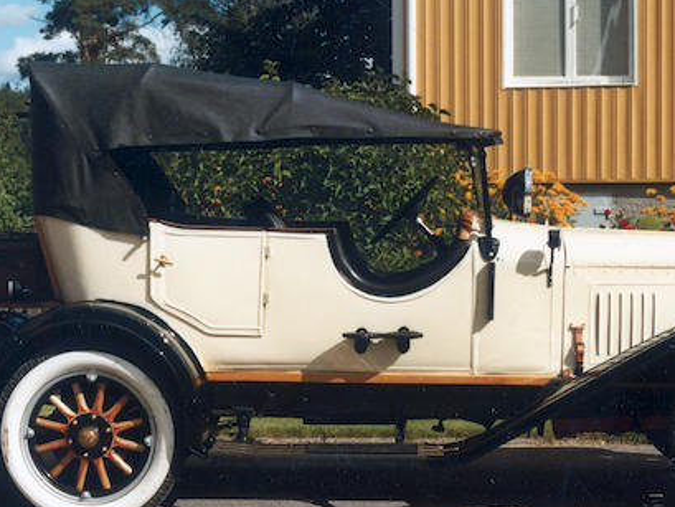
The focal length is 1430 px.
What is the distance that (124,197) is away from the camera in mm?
6824

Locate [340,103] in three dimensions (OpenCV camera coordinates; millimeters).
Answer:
(16, -705, 6744)

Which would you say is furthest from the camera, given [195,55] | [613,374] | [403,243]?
[195,55]

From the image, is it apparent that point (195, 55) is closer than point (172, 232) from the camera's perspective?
No

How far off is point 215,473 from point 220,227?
201cm

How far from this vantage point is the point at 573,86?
1604cm

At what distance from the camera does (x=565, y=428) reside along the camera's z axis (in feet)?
23.2

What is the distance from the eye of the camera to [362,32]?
28627 mm

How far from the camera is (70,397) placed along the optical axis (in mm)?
6914

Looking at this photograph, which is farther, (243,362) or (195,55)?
(195,55)

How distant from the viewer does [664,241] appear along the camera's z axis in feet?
23.1

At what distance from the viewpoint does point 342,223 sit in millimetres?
7048

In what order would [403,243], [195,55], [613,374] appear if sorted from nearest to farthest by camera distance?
[613,374]
[403,243]
[195,55]

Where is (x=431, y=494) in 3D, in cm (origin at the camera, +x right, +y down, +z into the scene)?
(50, 128, 753)

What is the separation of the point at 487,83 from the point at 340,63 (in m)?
12.7

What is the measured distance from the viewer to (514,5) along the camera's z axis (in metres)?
16.3

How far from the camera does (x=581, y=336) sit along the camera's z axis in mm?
6843

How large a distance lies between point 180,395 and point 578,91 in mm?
10217

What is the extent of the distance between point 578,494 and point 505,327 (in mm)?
1241

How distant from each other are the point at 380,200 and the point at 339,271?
3.99m

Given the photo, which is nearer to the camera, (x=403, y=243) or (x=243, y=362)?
(x=243, y=362)

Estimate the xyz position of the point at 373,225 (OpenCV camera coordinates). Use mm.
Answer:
(275, -212, 10800)

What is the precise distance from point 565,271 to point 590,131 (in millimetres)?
9402
